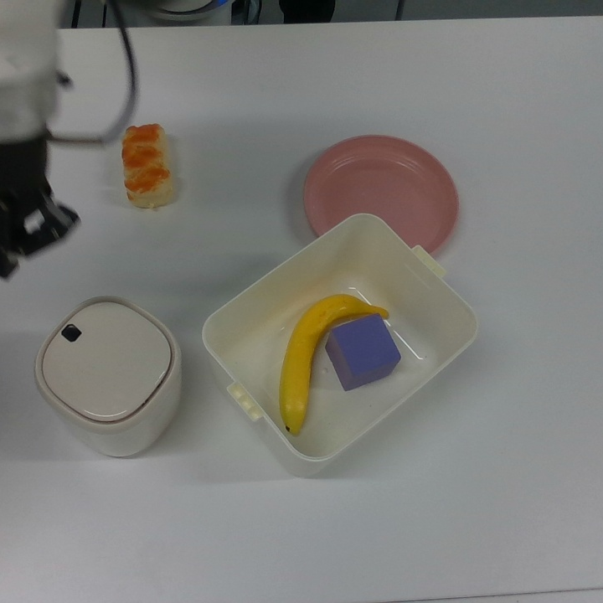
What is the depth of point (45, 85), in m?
0.489
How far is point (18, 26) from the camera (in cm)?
44.3
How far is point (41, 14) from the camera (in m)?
0.447
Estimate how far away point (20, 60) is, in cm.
46.1
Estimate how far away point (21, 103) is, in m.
0.483
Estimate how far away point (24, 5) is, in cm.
43.3
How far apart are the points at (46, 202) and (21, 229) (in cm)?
5.8
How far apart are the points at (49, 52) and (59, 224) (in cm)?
14.9
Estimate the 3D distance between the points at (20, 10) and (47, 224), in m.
0.193
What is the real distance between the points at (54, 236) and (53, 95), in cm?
12.0
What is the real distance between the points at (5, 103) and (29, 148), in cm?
5.2
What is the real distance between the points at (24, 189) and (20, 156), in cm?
3.4
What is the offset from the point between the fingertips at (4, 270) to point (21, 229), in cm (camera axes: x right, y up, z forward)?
2.6, 3.4, -3.7
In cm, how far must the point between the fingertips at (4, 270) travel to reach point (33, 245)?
7.4
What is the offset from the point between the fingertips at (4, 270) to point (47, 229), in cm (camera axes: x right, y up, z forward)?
5.6, 3.0, -7.2
